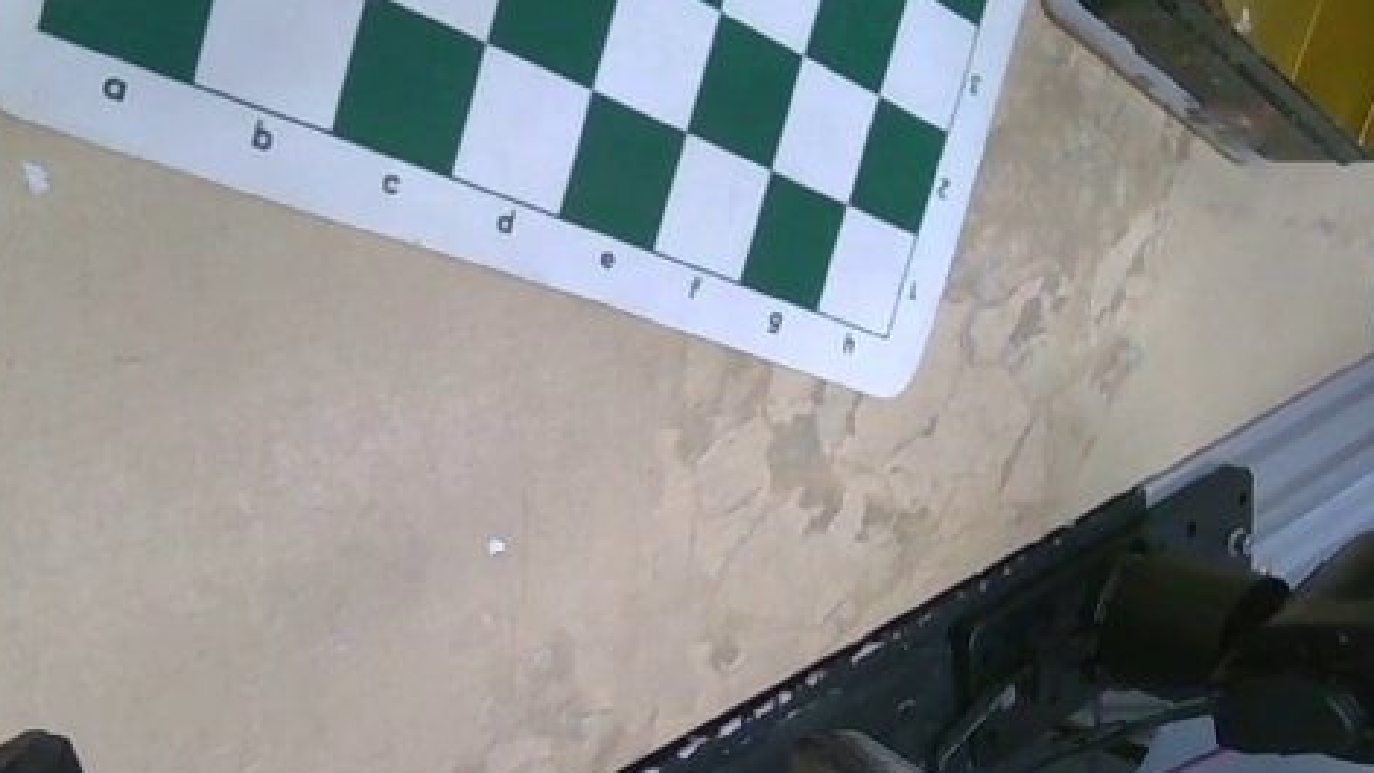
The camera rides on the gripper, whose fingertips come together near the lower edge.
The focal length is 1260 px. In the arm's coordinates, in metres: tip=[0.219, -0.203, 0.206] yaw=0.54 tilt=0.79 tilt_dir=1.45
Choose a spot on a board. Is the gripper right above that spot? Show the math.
Board: pixel (602, 59)
Going straight down, the gripper lands at: (57, 489)
Error right in the image ≈ 0.158 m
Error up in the image ≈ 0.113 m
Image right, in the arm's axes = (cos(yaw), sin(yaw)) = (cos(0.54), sin(0.54)) = (0.858, 0.514)
Image up, in the arm's axes = (-sin(yaw), cos(yaw)) = (-0.514, 0.858)
Move = error right * image right + error up * image up = 0.158 * (0.858, 0.514) + 0.113 * (-0.514, 0.858) = (0.077, 0.178) m
Goal = tip + move = (0.219, -0.203) + (0.077, 0.178) = (0.296, -0.025) m
Length of the move = sqrt(0.077^2 + 0.178^2) = 0.194 m
Lined up (within 0.02 m)? 0.194 >= 0.02, so no
